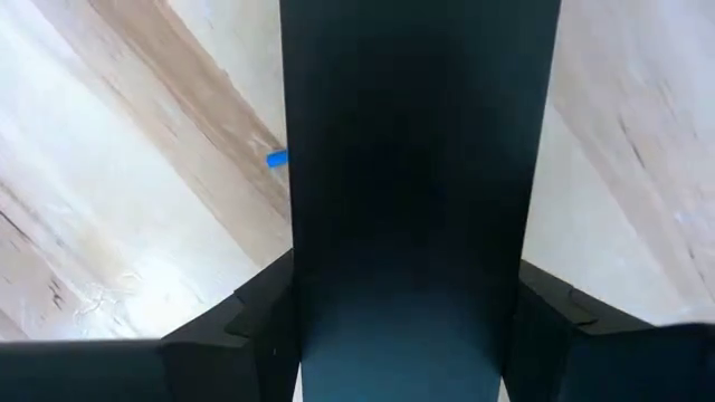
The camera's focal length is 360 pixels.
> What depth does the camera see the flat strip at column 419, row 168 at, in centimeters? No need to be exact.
7 cm.
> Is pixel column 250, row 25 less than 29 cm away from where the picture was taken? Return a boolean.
True
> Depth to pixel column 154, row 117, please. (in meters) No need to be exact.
0.15 m.
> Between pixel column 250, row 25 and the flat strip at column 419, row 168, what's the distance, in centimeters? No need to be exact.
10 cm.
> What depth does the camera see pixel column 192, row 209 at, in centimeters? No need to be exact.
16 cm.
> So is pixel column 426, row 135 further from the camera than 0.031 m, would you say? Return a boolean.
True
